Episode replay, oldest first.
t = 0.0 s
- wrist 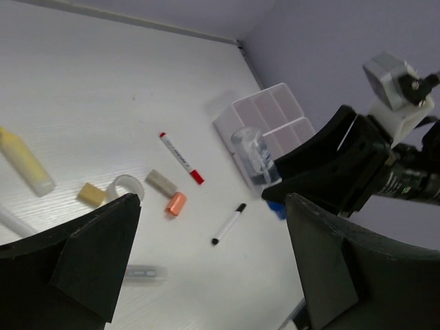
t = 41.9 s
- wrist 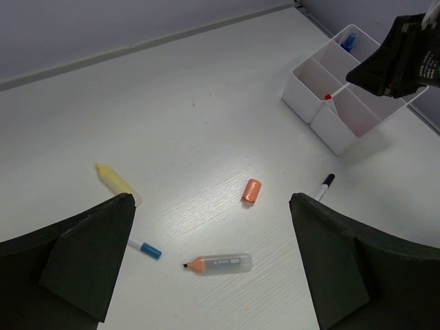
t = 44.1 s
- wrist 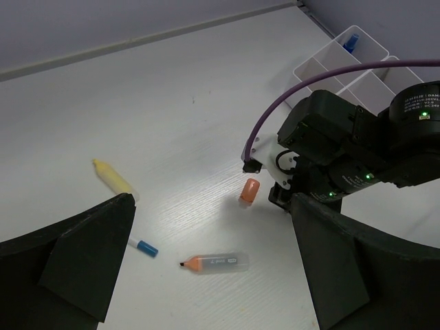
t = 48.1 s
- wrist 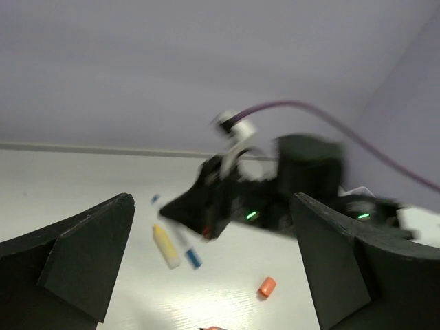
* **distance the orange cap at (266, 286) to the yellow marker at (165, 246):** 22 cm
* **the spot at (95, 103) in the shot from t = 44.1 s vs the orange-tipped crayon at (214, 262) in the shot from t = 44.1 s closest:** the orange-tipped crayon at (214, 262) in the shot from t = 44.1 s
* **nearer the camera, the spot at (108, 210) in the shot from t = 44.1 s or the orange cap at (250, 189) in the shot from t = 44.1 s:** the spot at (108, 210) in the shot from t = 44.1 s
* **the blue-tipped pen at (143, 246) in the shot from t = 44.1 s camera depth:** 39 cm
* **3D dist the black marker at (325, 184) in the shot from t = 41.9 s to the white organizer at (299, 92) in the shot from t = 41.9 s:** 19 cm
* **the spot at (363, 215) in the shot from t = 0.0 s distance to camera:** 78 cm
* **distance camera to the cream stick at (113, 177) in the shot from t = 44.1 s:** 43 cm
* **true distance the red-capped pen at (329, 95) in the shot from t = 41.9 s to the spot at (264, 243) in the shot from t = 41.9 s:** 29 cm
